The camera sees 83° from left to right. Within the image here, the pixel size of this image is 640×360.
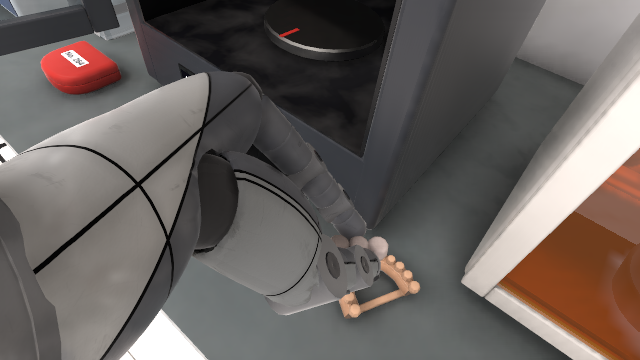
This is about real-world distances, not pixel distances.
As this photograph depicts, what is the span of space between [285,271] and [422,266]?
25.0 cm

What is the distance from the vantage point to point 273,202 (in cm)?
9.1

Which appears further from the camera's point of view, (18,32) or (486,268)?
(18,32)

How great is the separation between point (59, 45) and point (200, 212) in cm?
56.5

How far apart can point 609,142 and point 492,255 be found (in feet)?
0.367

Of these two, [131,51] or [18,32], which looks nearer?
[18,32]

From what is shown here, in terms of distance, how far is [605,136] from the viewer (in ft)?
0.548

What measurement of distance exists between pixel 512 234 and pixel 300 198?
18.6 cm

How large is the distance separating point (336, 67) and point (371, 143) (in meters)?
0.129

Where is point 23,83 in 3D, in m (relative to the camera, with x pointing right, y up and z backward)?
(-0.359, 0.117, -0.438)

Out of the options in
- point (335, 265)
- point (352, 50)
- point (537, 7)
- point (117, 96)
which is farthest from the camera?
point (117, 96)

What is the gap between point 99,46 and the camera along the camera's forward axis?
1.651 feet

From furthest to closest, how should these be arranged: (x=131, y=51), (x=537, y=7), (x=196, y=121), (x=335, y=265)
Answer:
(x=131, y=51) → (x=537, y=7) → (x=335, y=265) → (x=196, y=121)

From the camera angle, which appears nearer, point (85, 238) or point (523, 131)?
point (85, 238)

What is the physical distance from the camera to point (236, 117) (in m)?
0.107

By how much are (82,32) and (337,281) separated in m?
0.384

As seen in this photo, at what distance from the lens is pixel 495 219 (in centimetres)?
33.3

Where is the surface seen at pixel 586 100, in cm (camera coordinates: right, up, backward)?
(18.7, 5.6, -25.4)

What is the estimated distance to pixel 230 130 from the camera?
101 mm

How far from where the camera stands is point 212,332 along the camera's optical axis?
27.1 cm

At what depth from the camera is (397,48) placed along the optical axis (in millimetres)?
204

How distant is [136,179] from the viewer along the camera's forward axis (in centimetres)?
6.6

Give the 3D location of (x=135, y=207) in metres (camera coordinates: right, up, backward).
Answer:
(-0.032, -0.005, -0.063)
